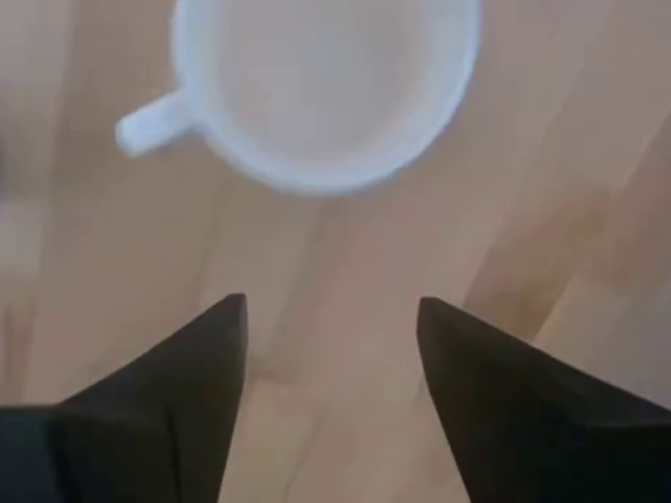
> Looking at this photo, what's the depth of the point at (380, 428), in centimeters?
29.4 cm
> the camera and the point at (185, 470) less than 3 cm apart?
no
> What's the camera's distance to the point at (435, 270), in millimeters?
254 mm
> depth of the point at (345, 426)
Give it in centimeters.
29.3 cm
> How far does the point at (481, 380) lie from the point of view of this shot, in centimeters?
8.2 cm
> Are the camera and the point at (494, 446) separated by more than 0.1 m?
no
